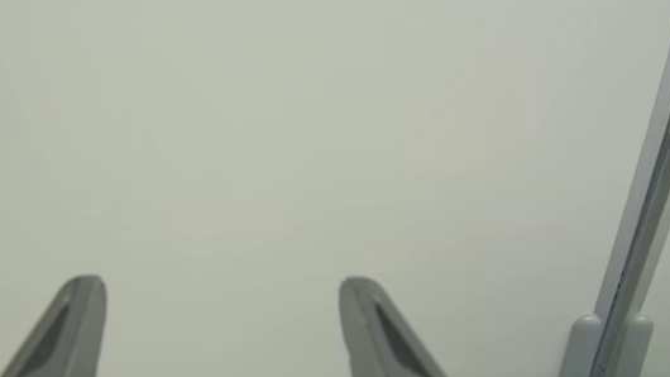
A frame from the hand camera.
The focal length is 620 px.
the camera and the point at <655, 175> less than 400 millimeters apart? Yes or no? no
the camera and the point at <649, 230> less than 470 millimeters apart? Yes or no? no
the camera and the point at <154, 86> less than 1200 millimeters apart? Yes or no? yes
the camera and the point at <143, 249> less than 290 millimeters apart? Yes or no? no
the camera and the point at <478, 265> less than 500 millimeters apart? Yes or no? no
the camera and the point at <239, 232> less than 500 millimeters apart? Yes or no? no
